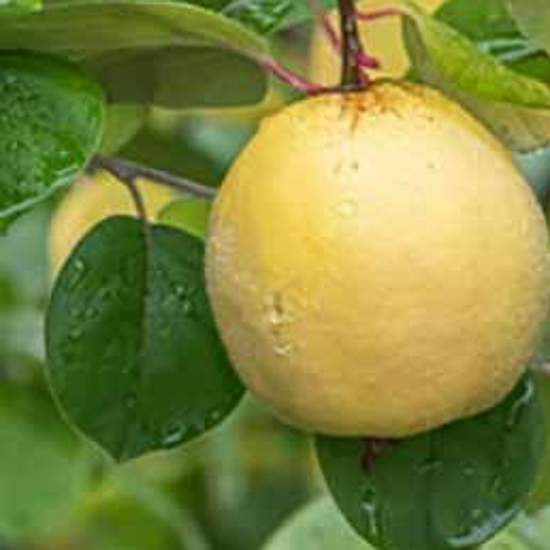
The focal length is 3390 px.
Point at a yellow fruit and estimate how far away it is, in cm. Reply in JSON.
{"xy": [378, 263], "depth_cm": 74.3}
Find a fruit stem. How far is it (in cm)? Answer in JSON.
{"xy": [346, 11], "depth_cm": 77.4}
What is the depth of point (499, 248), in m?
0.756
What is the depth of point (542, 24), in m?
0.780
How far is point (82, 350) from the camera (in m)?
0.841
